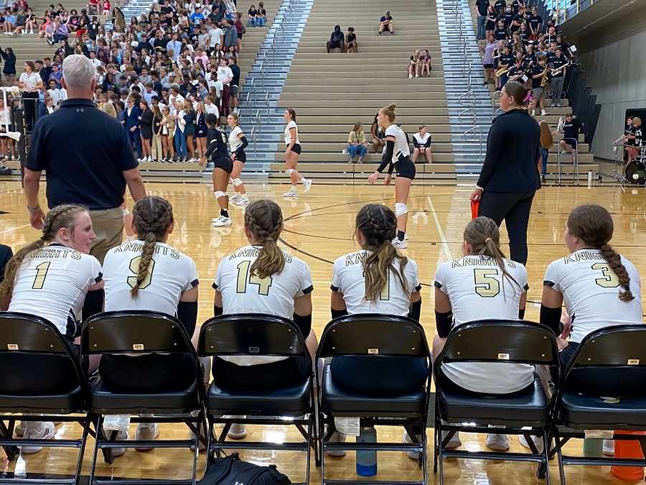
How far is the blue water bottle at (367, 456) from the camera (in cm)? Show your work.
Endpoints: (366, 427), (366, 476)
Actual size ~ 22.1 cm
Size in the image = 476 - 427 = 49 px
Focal length ~ 630 px
Depth = focal length * actual size / size in the image = 630 * 22.1 / 49 = 284.1 cm
